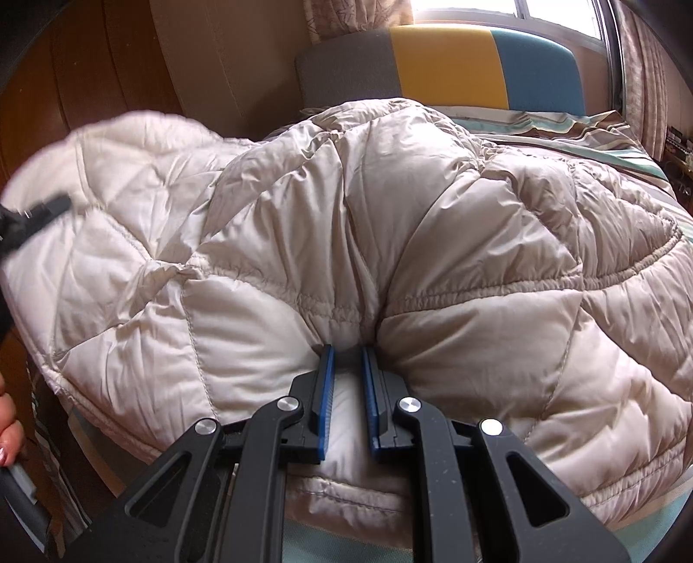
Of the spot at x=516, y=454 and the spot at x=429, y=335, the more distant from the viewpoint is the spot at x=429, y=335.
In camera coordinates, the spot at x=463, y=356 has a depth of 8.8 cm.
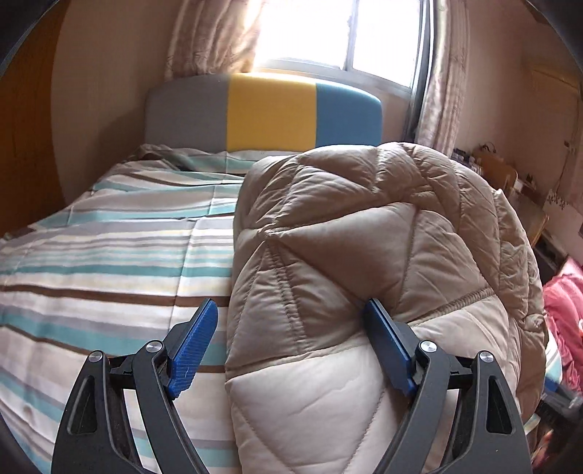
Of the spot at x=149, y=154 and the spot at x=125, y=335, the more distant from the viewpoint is the spot at x=149, y=154.
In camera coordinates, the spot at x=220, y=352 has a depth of 19.3 cm.
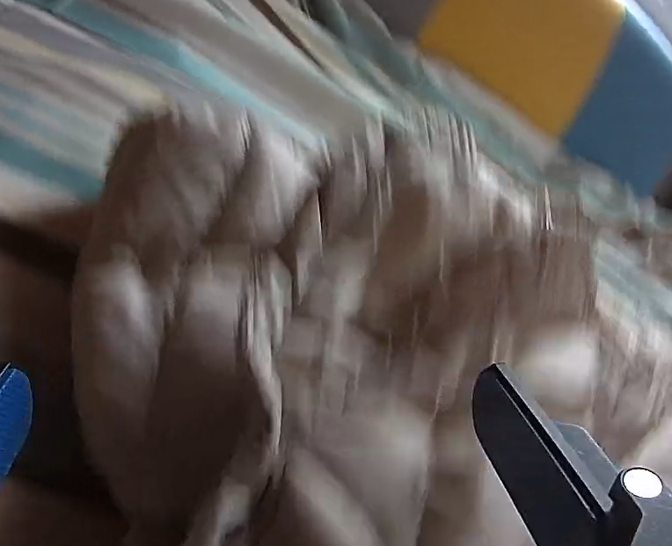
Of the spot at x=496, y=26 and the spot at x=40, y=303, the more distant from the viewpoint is the spot at x=496, y=26.
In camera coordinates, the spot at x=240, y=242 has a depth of 18.1 cm.
